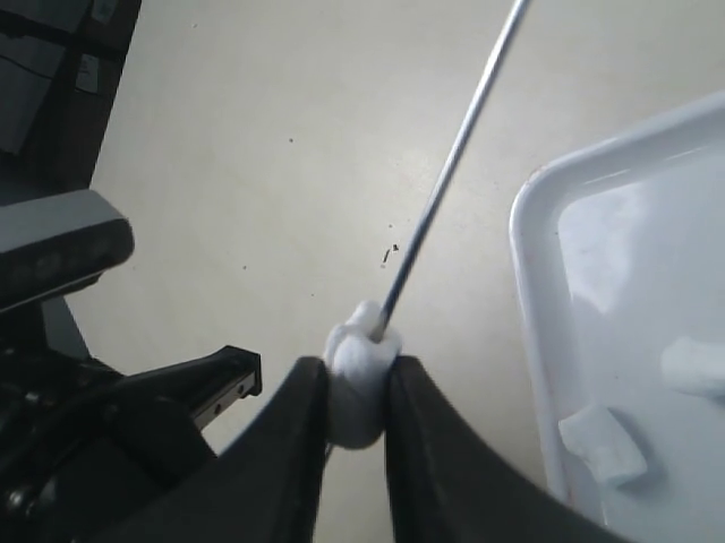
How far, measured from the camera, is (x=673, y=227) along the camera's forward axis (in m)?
0.210

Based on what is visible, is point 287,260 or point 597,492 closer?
point 597,492

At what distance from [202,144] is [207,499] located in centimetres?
48.3

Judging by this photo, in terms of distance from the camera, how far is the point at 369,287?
329 mm

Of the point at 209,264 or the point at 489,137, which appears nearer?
the point at 489,137

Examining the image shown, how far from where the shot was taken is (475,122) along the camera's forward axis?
290mm

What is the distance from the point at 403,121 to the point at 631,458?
20.7cm

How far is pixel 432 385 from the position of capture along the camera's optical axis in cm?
10.3

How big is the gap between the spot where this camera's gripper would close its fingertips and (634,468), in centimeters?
14.5

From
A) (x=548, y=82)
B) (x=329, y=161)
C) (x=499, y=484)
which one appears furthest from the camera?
(x=329, y=161)

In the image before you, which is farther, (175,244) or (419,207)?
(175,244)

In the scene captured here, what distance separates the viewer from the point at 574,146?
24.7cm

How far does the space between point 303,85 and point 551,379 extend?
0.275 m

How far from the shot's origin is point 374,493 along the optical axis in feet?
1.003

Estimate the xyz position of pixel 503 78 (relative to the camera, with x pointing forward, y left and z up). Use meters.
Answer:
(0.280, -0.071, 0.085)

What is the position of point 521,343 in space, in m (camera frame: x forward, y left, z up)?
(0.252, -0.072, -0.043)

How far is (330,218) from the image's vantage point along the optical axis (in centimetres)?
36.5

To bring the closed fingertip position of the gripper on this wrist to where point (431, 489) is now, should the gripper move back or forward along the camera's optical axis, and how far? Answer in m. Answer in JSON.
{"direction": "back", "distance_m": 0.049}

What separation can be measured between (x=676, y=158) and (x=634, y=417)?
99 mm

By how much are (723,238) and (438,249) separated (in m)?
0.130

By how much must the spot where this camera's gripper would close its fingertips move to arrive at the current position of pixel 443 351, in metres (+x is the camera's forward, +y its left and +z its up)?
(0.164, -0.043, -0.021)

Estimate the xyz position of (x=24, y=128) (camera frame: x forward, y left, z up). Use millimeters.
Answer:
(1526, 910, 324)

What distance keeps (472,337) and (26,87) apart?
5.207 ft

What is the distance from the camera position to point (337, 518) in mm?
324

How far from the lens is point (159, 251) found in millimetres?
554

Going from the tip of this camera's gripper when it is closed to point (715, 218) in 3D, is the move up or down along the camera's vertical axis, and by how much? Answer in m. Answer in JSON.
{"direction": "up", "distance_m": 0.042}

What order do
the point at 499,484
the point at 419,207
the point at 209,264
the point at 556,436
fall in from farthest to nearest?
the point at 209,264 → the point at 419,207 → the point at 556,436 → the point at 499,484
